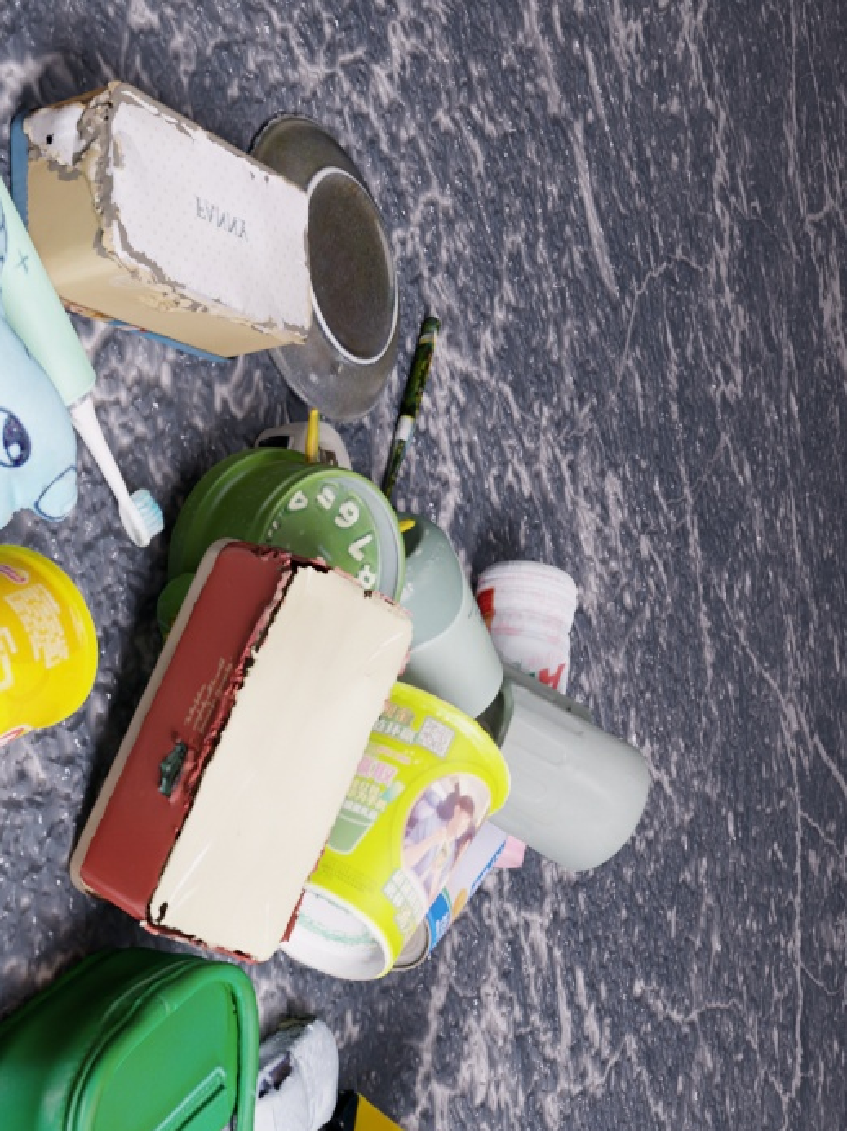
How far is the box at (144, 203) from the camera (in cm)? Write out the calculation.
Opposite edges: (16, 199), (309, 199)
Physical size ≈ 13.7 cm
Size in pixels = 309 - 16 = 293 px
Focal length ≈ 1500 px
Distance = focal length * physical size / size in pixels = 1500 * 13.7 / 293 = 70.1 cm
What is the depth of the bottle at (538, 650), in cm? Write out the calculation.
Opposite edges: (521, 559), (521, 866)
Physical size ≈ 20.1 cm
Size in pixels = 866 - 559 = 307 px
Distance = focal length * physical size / size in pixels = 1500 * 20.1 / 307 = 98.2 cm
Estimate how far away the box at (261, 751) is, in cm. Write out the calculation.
Opposite edges: (321, 563), (156, 934)
Physical size ≈ 17.4 cm
Size in pixels = sqrt((321 - 156)^2 + (934 - 563)^2) = 406 px
Distance = focal length * physical size / size in pixels = 1500 * 17.4 / 406 = 64.3 cm
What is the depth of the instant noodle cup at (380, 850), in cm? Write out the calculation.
Opposite edges: (457, 708), (329, 976)
Physical size ≈ 15.1 cm
Size in pixels = sqrt((457 - 329)^2 + (976 - 708)^2) = 297 px
Distance = focal length * physical size / size in pixels = 1500 * 15.1 / 297 = 76.3 cm
